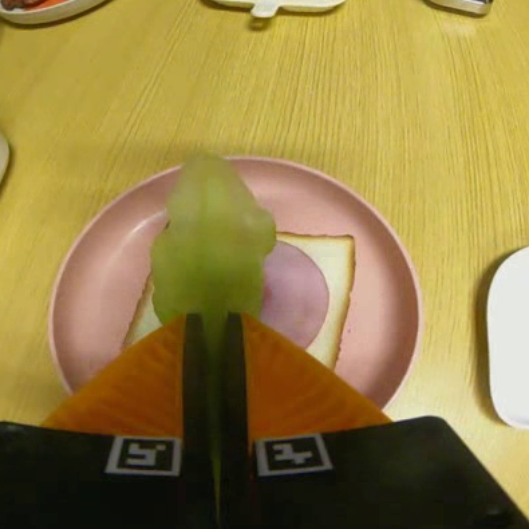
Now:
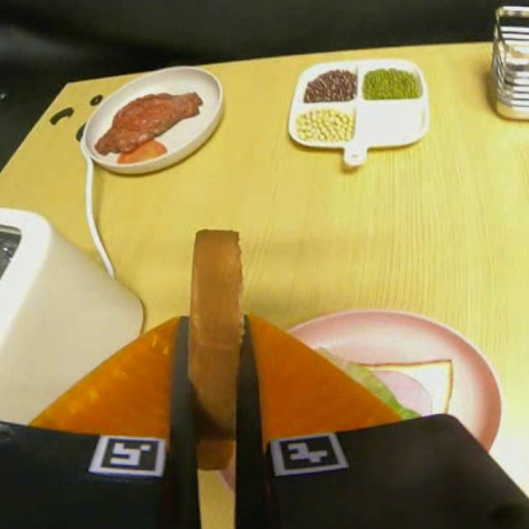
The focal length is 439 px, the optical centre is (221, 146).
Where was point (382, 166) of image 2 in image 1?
[293, 28]
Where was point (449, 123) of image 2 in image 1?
[372, 0]
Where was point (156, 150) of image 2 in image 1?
[60, 2]
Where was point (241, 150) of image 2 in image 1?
[148, 5]
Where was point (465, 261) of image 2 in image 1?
[373, 127]
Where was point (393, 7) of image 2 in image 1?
out of view
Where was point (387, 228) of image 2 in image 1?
[287, 85]
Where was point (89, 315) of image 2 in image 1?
out of view
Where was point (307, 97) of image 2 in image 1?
out of view
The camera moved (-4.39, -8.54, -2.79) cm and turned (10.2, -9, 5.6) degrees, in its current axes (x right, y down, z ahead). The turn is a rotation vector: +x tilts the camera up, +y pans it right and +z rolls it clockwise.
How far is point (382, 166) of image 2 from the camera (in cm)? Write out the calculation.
Same point in image 1: (293, 28)
Lens distortion: too large to triangulate
Depth ≈ 42.1 cm
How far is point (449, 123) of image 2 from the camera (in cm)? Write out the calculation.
Same point in image 1: (372, 0)
Lens distortion: too large to triangulate
Depth ≈ 43.5 cm
